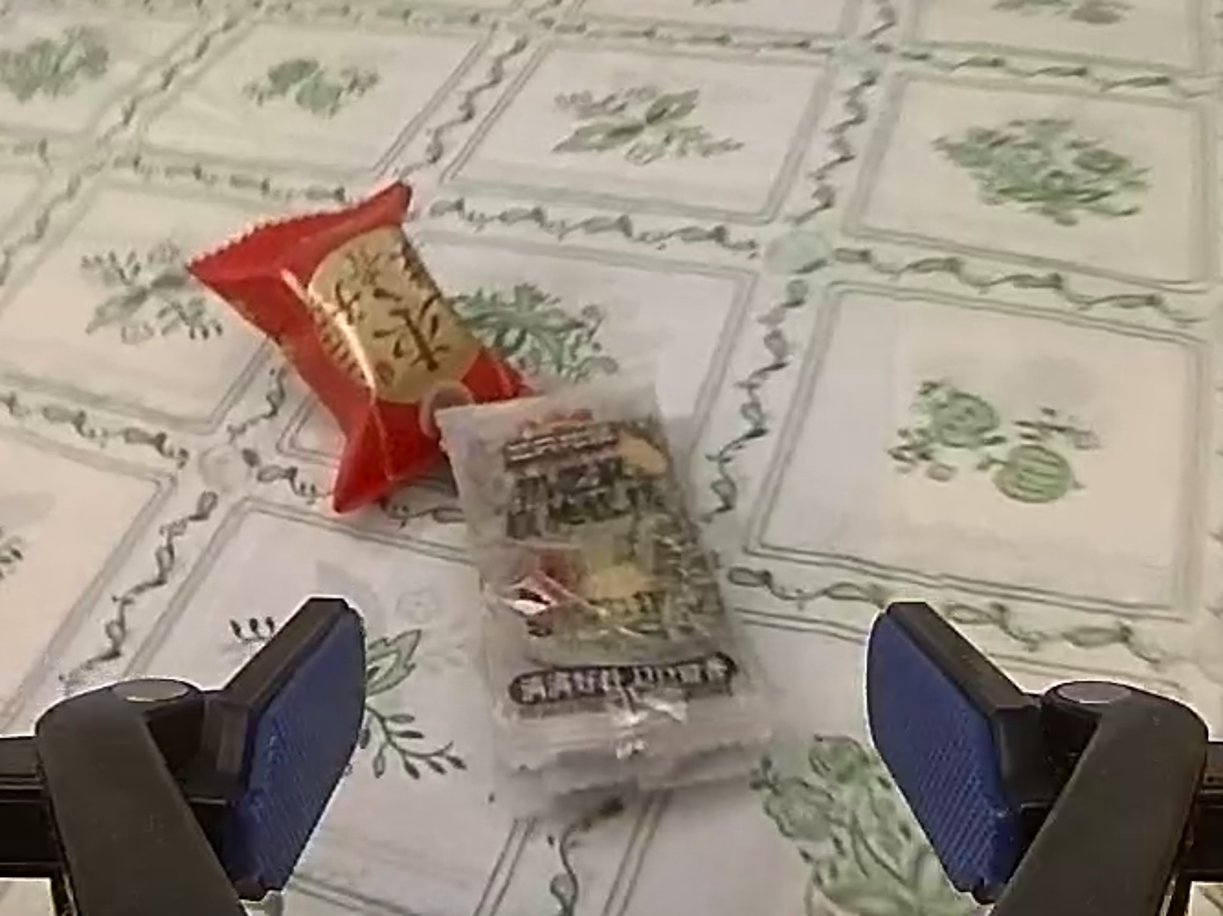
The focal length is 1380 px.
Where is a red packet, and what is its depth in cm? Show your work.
Position in the image: (336, 285)
Edges: (292, 217), (436, 463)
Span in pixels = √((436 - 292)² + (463 - 217)²) = 285 px
Actual span ≈ 5.8 cm
Depth = focal length · actual span / span in pixels = 1380 · 5.8 / 285 = 28.1 cm
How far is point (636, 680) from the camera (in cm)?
20.5
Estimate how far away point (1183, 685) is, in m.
0.210
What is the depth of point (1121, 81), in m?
0.341
